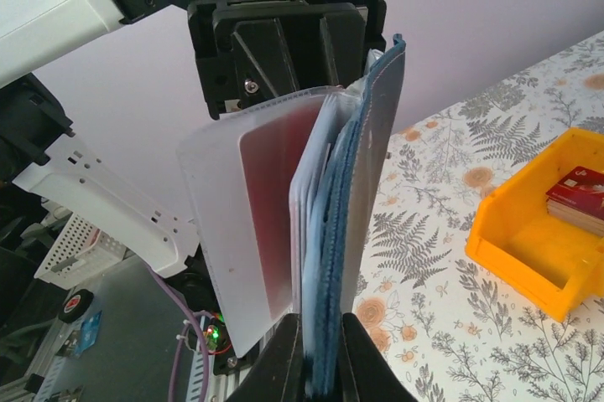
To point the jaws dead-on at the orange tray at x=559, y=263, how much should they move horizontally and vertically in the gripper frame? Move the gripper 0.25 m right and 0.15 m down.
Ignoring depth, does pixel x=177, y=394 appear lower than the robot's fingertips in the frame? Yes.
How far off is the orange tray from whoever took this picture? Somewhere near 0.38 m.
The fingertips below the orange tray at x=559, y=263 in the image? Yes.
